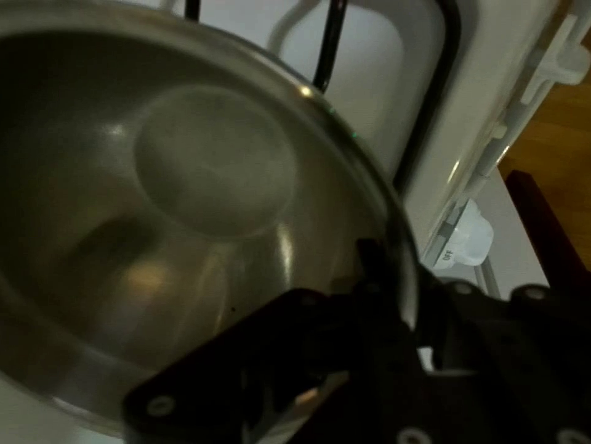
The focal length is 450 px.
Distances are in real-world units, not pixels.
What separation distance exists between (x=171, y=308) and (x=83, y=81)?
4.49 inches

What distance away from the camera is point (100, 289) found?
221 mm

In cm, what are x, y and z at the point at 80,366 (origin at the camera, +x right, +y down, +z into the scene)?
(-10.1, 6.8, 21.3)

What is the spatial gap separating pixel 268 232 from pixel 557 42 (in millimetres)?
182

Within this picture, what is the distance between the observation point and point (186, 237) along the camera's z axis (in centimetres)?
22.7

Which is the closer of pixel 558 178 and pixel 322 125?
pixel 322 125

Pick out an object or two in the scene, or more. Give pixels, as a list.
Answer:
- bowl [207, 167]

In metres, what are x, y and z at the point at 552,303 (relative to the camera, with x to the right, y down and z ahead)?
(0.068, 0.022, 0.119)

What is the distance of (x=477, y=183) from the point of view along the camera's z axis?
406mm

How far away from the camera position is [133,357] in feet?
0.728

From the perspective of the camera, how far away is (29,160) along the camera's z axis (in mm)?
188

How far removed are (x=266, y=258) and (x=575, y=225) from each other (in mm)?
1381

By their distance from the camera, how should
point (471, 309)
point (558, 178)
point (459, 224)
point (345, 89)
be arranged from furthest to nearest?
1. point (558, 178)
2. point (459, 224)
3. point (345, 89)
4. point (471, 309)

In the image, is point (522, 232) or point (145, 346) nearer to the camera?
point (145, 346)

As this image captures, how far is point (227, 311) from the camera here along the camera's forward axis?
0.738 feet

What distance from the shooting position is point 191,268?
0.229 metres

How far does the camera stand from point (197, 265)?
0.229 m

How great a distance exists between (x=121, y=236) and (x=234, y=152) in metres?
0.073
